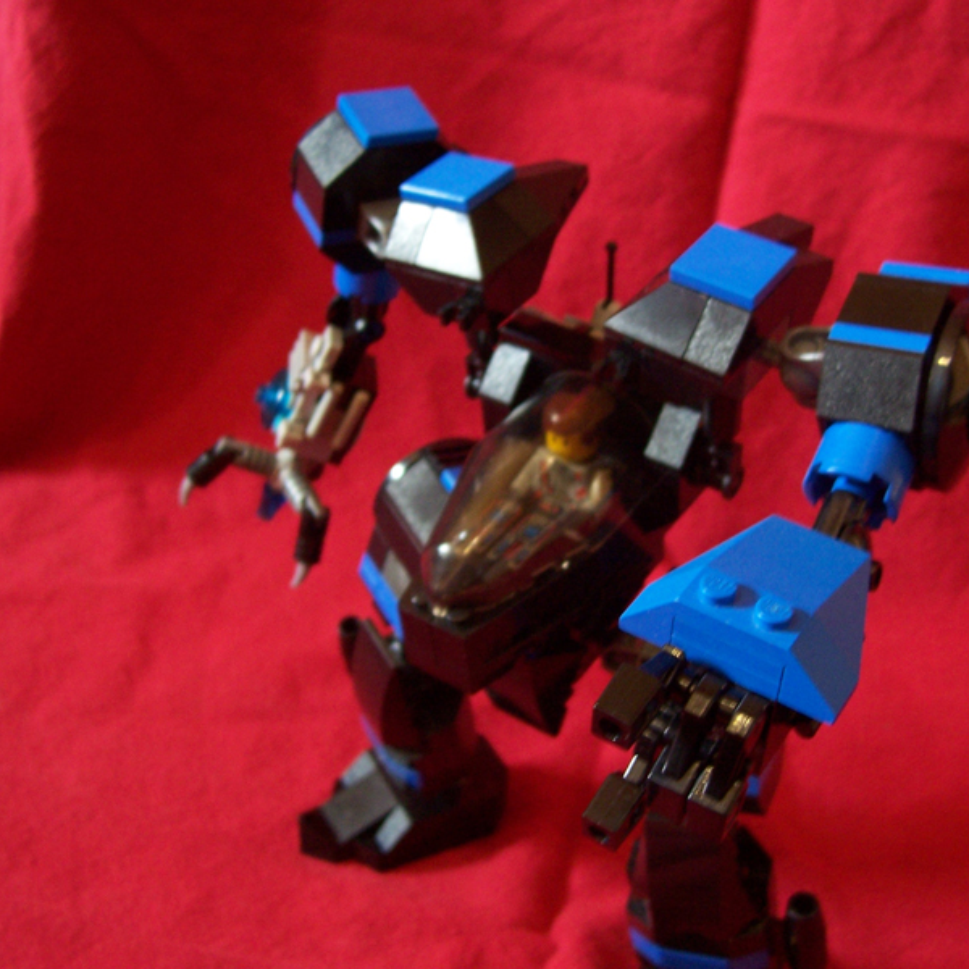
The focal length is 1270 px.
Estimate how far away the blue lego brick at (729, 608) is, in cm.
17.6
